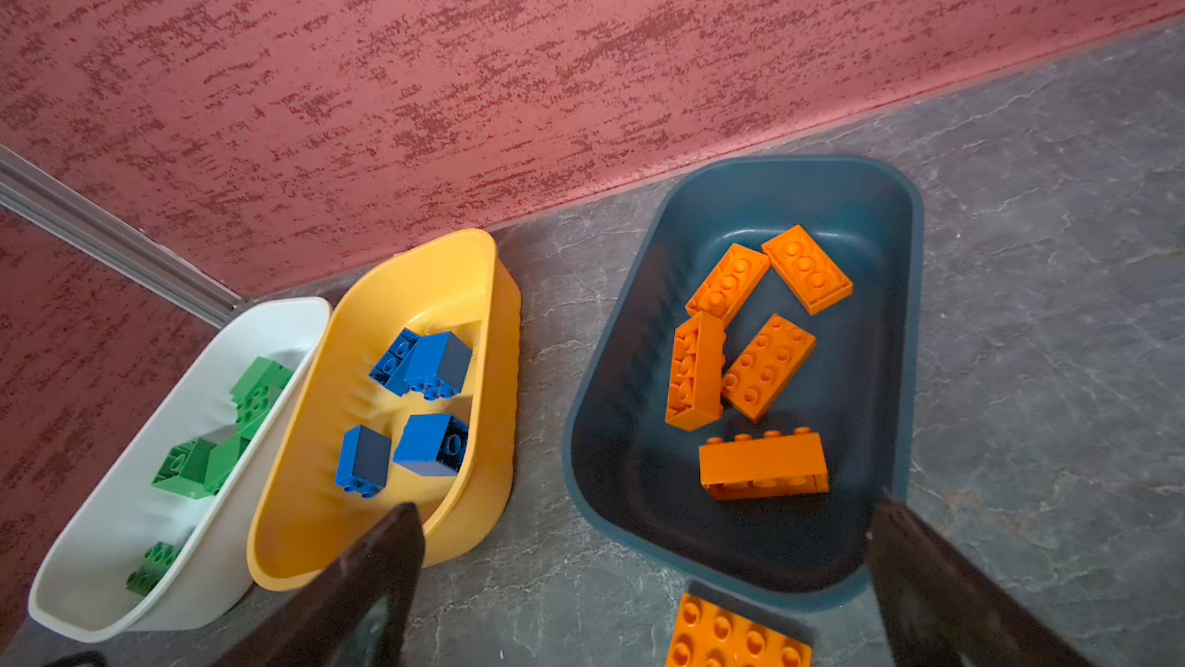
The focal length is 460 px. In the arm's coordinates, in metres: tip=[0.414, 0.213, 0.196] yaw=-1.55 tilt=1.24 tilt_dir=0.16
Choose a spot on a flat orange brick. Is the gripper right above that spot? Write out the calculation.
Flat orange brick: at (739, 645)
Going straight down, the gripper lands at: (779, 630)
Error right in the image: about -0.020 m
Error up in the image: about -0.004 m
Image right, in the arm's axes = (cos(yaw), sin(yaw)) = (cos(-1.55), sin(-1.55)) = (0.021, -1.000)
Image up, in the arm's axes = (-sin(yaw), cos(yaw)) = (1.000, 0.021)
Move = error right * image right + error up * image up = -0.020 * (0.021, -1.000) + (-0.004) * (1.000, 0.021) = (-0.004, 0.020) m
Target = tip + move = (0.414, 0.213) + (-0.004, 0.020) = (0.410, 0.233) m
Distance to move = sqrt((-0.004)^2 + 0.020^2) = 0.02040 m
Lined up (within 0.02 m)? 0.02040 >= 0.02, so no
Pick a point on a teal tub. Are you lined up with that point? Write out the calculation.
Teal tub: at (785, 185)
Going straight down, the gripper lands at: (779, 630)
Error right in the image: about 0.062 m
Error up in the image: about 0.236 m
Image right, in the arm's axes = (cos(yaw), sin(yaw)) = (cos(-1.55), sin(-1.55)) = (0.021, -1.000)
Image up, in the arm's axes = (-sin(yaw), cos(yaw)) = (1.000, 0.021)
Move = error right * image right + error up * image up = 0.062 * (0.021, -1.000) + 0.236 * (1.000, 0.021) = (0.237, -0.057) m
Target = tip + move = (0.414, 0.213) + (0.237, -0.057) = (0.651, 0.156) m
Distance to move = sqrt(0.237^2 + (-0.057)^2) = 0.244 m
Lined up (within 0.02 m)? 0.244 >= 0.02, so no
